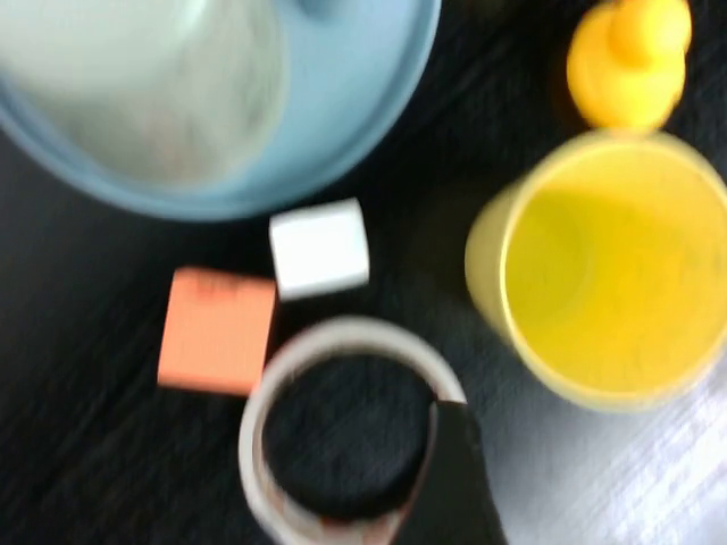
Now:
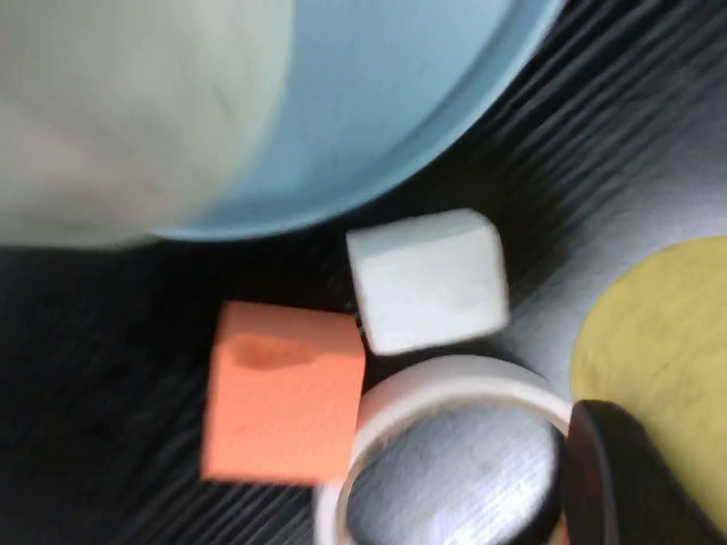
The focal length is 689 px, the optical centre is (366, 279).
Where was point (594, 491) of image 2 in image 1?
on the gripper
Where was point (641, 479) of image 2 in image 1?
on the gripper
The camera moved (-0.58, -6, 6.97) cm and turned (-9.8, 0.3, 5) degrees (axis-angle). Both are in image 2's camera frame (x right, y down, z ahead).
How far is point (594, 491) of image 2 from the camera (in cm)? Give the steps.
In image 1: it moves with the camera, so can't triangulate
Depth by eye ≈ 9.8 cm
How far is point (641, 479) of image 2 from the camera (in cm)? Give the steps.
In image 1: it moves with the camera, so can't triangulate
Depth by eye ≈ 8.8 cm
